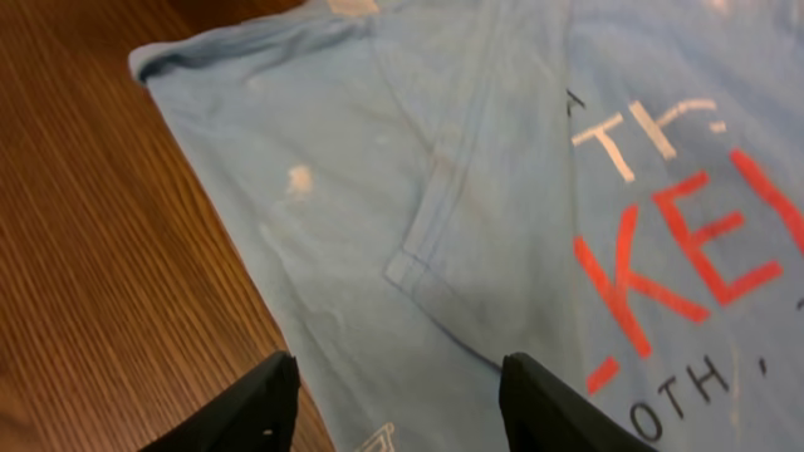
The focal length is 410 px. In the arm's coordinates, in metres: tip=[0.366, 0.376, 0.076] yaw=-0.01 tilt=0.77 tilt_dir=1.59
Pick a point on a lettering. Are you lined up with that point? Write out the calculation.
Lettering: pixel (726, 293)
Spot straight below the gripper: (402, 371)
Gap right in the picture ~ 0.142 m
Gap up in the picture ~ 0.033 m
Picture right, in the arm's axes = (cos(yaw), sin(yaw)) = (cos(-0.01), sin(-0.01)) = (1.000, -0.010)
Picture up, in the arm's axes = (-sin(yaw), cos(yaw)) = (0.010, 1.000)
Move = gap right * picture right + gap up * picture up = 0.142 * (1.000, -0.010) + 0.033 * (0.010, 1.000) = (0.142, 0.032) m
New position = tip + move = (0.366, 0.376) + (0.142, 0.032) = (0.508, 0.408) m
Distance to move = sqrt(0.142**2 + 0.032**2) = 0.146 m
Lined up (within 0.02 m)? 0.146 >= 0.02, so no
